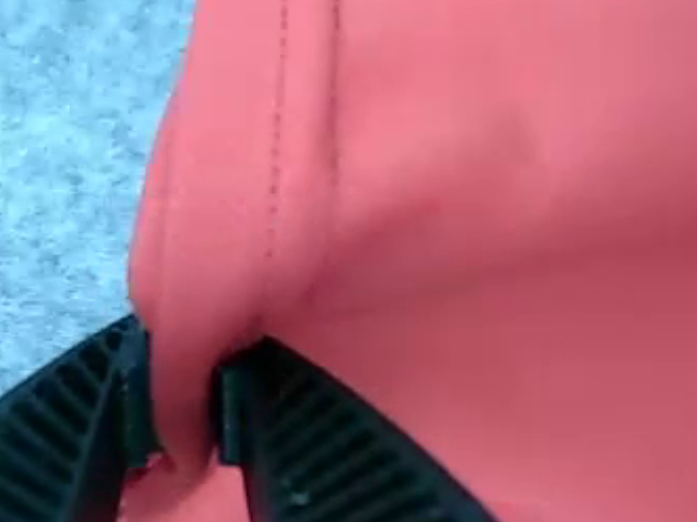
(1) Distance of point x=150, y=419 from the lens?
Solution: 124 millimetres
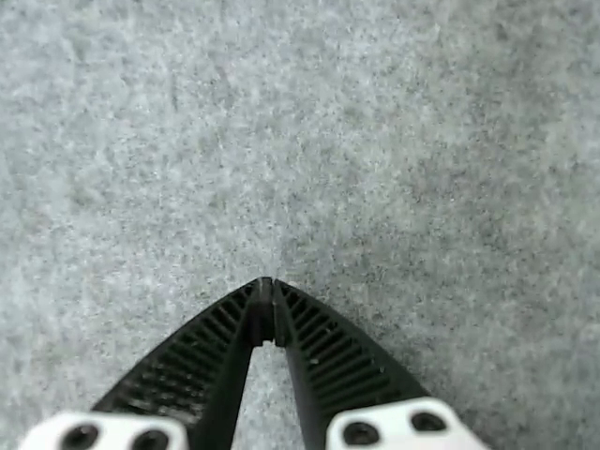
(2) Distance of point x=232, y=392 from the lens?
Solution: 94 millimetres
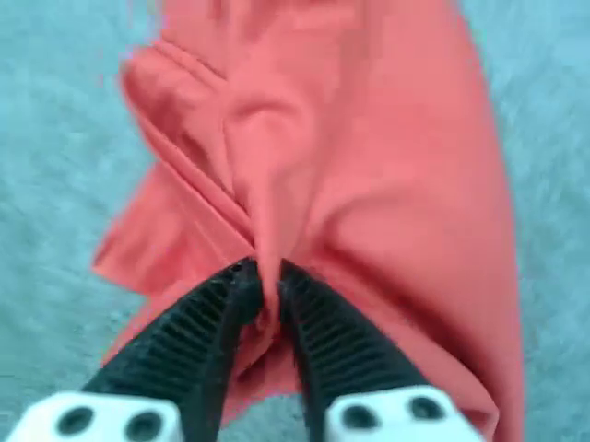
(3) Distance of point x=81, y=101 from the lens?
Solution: 160 millimetres
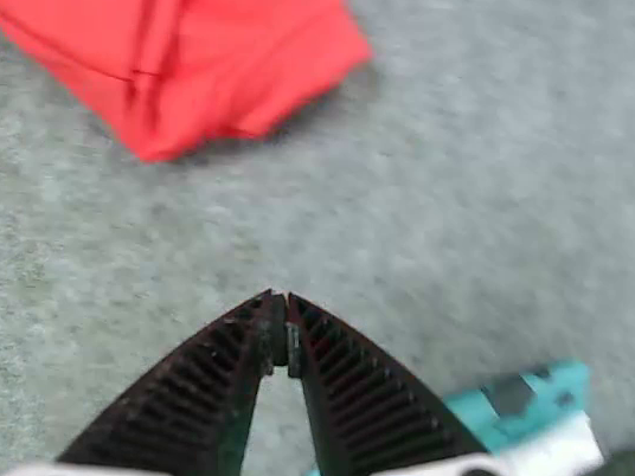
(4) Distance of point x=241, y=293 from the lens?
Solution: 232 millimetres
